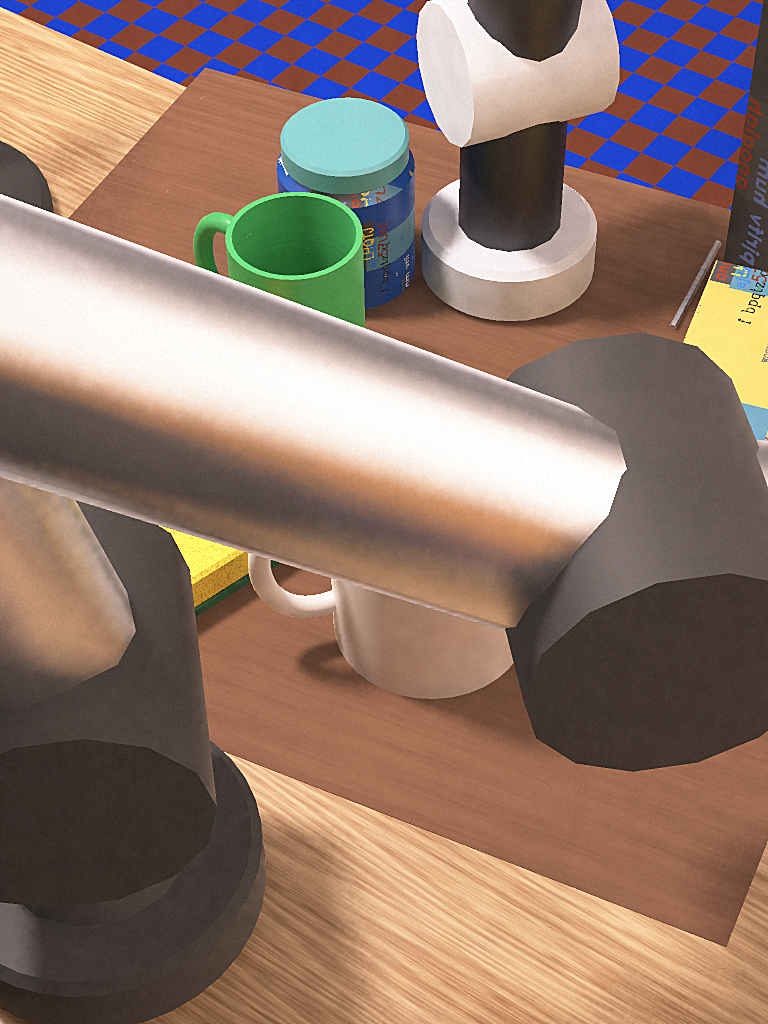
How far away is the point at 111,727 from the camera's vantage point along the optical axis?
0.63m

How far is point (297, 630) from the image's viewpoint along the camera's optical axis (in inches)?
34.58

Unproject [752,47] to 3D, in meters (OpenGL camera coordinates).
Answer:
(0.477, 0.601, -2.474)

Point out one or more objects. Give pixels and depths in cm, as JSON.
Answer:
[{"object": "jar", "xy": [361, 178], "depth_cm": 95.8}]

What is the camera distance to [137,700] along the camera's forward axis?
0.64 meters

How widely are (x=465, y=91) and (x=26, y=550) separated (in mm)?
415

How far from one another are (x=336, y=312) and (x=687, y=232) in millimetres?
250

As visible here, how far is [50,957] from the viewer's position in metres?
0.73

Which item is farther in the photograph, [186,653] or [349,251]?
[349,251]

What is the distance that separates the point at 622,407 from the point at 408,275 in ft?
1.35

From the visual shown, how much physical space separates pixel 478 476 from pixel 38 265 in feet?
0.48

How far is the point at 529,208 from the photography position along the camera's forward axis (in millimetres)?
985

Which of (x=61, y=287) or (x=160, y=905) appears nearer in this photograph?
(x=61, y=287)

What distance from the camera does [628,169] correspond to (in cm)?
230.5

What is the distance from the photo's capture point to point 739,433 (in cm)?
64.2

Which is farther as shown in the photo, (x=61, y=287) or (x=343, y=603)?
(x=343, y=603)

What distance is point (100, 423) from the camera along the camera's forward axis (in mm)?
537

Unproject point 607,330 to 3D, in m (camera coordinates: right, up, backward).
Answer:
(0.118, 0.096, -1.013)
